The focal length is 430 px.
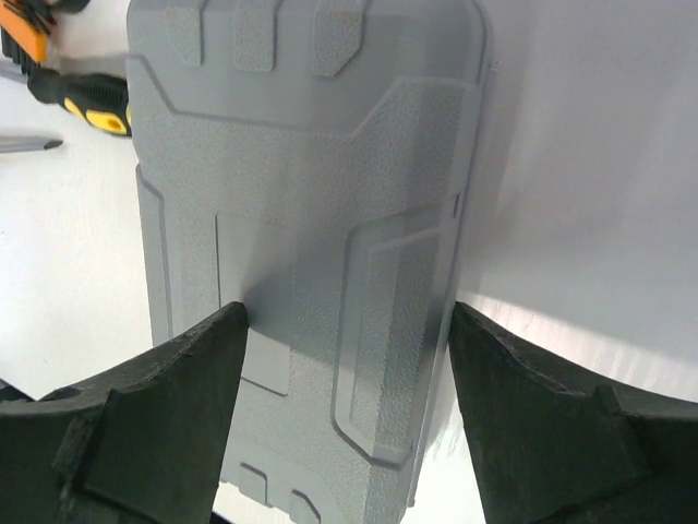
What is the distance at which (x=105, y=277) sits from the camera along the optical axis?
261 millimetres

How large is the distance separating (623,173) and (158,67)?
0.147 meters

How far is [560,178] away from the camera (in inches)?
5.40

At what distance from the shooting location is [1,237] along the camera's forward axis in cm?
30.1

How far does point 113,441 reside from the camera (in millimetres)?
64

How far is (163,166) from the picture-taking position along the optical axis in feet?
0.469

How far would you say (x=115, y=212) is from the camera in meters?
0.239

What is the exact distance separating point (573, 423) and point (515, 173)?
96 mm

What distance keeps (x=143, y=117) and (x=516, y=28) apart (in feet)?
0.402

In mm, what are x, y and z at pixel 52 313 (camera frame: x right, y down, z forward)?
(-214, 37, 302)

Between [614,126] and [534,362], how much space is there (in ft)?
0.268

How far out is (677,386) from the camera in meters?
0.140

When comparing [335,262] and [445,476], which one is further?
[445,476]

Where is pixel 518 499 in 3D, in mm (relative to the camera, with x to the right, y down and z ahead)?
(35, 50, 88)

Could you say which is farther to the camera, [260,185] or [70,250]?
[70,250]

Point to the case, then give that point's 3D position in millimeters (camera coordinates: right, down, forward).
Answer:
(305, 217), at (-14, -13, 125)

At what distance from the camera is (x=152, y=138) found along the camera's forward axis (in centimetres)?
14.1

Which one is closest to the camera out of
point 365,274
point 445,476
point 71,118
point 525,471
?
point 525,471
